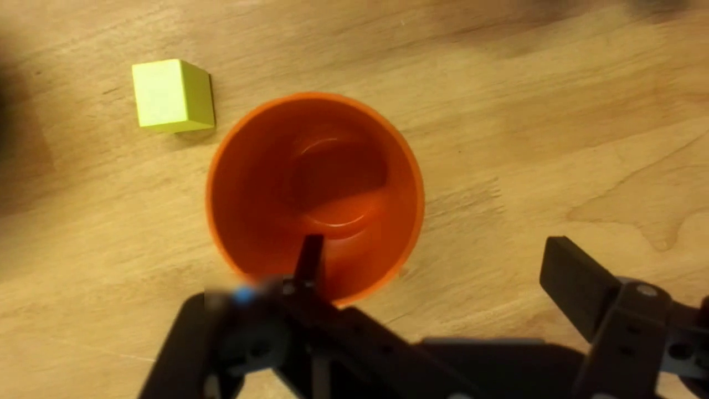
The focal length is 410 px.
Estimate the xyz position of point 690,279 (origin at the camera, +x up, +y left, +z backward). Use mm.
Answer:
(-46, -200, -243)

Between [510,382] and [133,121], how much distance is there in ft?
0.843

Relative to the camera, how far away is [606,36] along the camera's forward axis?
240mm

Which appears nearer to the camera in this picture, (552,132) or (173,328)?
(173,328)

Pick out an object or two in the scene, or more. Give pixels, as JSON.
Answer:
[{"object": "orange cup", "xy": [260, 183]}]

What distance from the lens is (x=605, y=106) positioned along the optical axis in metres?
0.241

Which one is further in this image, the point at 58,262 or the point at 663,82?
the point at 58,262

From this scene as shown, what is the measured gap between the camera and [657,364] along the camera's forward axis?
81mm

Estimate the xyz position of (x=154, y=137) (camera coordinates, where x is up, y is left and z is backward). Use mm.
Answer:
(40, 126, -254)

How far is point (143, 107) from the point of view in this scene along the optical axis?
224 millimetres

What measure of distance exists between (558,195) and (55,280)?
0.319 metres

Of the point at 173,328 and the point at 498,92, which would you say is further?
the point at 498,92

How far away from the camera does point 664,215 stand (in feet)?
0.794

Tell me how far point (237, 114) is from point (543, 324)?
0.746 ft

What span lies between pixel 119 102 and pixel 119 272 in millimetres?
107

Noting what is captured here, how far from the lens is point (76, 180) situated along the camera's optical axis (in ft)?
0.844

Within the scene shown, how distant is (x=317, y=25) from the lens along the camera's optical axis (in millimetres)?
247

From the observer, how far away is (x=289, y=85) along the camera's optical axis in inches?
9.81
